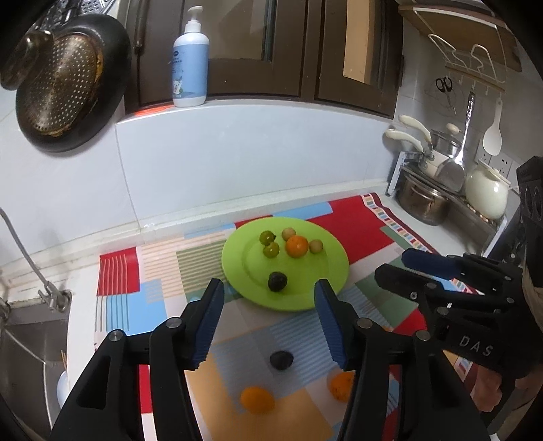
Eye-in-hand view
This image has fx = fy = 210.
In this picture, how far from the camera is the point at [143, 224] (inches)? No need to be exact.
14 inches
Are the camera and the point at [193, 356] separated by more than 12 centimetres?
nope
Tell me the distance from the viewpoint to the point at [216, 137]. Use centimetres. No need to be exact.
32 centimetres
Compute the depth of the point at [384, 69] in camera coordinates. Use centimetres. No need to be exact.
42 centimetres
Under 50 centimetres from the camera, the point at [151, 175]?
yep
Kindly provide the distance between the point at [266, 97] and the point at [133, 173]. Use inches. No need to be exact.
12 inches
